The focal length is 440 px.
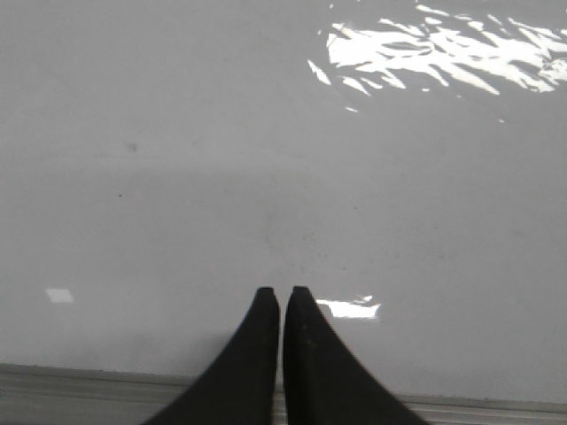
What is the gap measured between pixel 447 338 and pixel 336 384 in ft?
0.297

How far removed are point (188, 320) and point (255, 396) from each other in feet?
0.292

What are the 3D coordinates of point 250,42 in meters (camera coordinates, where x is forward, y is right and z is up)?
(0.163, -0.013, 0.057)

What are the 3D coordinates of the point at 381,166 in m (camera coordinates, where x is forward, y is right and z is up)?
(0.156, 0.035, 0.010)

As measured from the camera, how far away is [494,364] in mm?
146

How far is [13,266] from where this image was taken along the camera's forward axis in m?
0.154

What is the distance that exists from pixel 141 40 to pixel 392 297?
131 mm

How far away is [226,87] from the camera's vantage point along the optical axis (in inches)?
6.37

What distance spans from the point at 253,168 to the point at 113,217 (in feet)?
0.173

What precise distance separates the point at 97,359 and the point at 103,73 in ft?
0.334

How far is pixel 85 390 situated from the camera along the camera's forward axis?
141 millimetres

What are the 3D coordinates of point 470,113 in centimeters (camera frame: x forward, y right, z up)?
(15.7, 6.6, 2.9)

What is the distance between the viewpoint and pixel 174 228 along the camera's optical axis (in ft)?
0.510

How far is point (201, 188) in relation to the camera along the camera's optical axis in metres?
0.157

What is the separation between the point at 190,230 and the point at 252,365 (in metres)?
0.085

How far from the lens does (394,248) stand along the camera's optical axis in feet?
0.499

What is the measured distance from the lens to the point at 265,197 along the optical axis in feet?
0.512

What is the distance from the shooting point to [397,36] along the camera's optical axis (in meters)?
0.162
